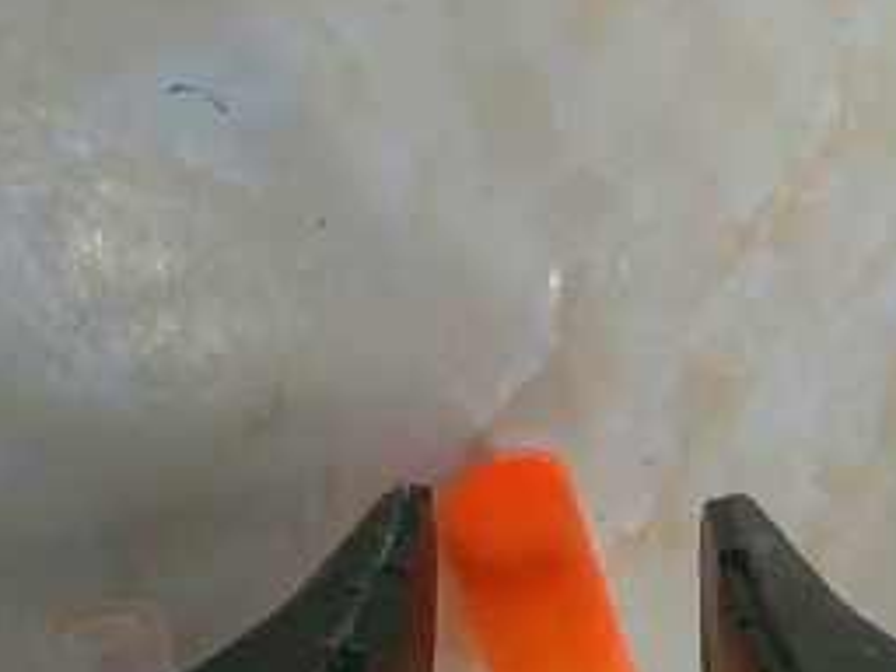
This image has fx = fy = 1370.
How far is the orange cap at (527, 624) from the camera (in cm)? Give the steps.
Real size ≈ 1.6 cm
Edges: (482, 640), (611, 597)
Size in pixels = √((611 − 482)² + (640 − 597)²) = 136 px
Depth = focal length × real size / size in pixels = 1370 × 1.6 / 136 = 16.1 cm
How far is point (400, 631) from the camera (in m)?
0.113
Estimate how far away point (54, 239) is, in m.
0.135
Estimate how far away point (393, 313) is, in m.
0.159
